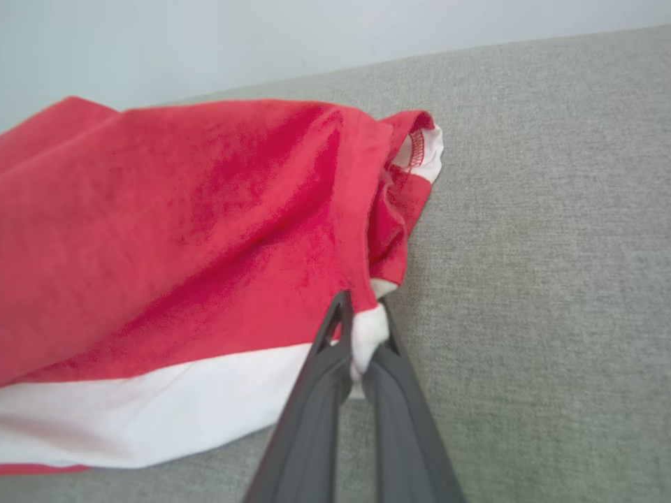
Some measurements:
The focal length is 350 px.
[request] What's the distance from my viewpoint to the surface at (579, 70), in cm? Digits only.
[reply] 18.3
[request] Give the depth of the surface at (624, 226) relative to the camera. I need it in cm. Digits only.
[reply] 11.8
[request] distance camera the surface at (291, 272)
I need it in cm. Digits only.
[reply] 13.0
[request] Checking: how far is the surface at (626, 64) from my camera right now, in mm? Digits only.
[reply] 176
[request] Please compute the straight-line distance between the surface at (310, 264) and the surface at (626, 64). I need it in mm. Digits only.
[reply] 210
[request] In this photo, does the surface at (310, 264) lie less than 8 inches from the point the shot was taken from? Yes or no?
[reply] yes
